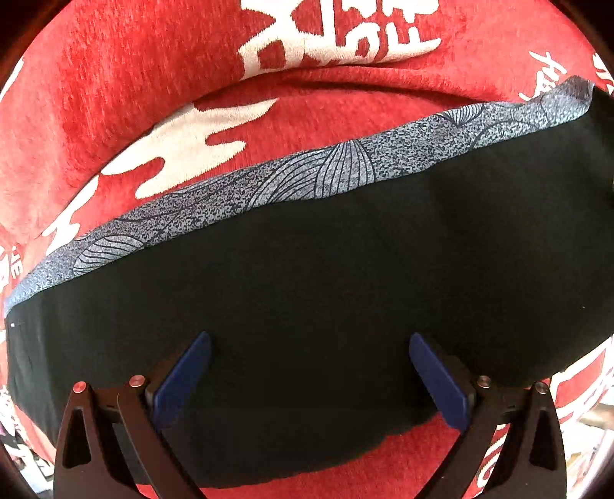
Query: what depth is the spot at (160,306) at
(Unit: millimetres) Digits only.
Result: 114
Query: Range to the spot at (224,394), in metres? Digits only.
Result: 0.099
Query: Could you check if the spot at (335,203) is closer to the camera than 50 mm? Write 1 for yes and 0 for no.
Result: 0
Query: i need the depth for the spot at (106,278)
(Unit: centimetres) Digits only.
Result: 12.3
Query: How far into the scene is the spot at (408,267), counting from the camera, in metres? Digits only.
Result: 0.113
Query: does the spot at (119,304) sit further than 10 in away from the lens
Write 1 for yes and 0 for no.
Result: 0
